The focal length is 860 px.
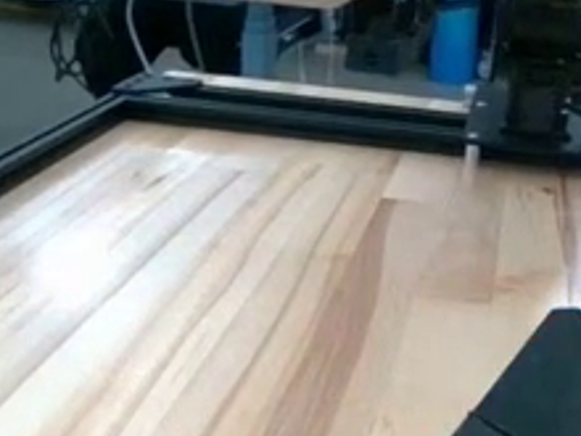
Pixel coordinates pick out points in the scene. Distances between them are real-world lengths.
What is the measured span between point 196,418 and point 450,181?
13.72 inches

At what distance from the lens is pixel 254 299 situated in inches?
19.72

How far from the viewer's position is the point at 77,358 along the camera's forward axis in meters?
0.45

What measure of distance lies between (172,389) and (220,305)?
8.2 cm

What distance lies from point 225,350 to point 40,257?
15.5 cm

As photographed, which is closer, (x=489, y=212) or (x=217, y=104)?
(x=489, y=212)

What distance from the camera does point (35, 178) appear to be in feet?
2.20

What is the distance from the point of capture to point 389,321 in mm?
476

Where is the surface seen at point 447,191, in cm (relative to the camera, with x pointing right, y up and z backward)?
(12.2, 2.0, -65.8)

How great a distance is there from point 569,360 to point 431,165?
641 mm

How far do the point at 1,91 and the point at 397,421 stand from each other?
323.1 cm

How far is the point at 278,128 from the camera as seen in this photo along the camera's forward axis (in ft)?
2.54

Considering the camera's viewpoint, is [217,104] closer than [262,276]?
No

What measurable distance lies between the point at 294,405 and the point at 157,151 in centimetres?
36.4

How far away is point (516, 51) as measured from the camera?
703 mm

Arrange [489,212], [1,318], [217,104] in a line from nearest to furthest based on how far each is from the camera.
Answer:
[1,318], [489,212], [217,104]

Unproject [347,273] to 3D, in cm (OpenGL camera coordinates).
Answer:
(3.6, -3.4, -52.8)

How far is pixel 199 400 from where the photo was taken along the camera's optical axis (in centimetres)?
41.3

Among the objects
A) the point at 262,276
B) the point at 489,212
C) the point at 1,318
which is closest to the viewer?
the point at 1,318

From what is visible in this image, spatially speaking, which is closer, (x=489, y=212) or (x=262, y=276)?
(x=262, y=276)

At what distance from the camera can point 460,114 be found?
0.79 meters

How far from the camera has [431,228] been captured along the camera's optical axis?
1.944ft

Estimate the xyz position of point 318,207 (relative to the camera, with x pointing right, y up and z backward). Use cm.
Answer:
(2.2, 0.8, -62.6)
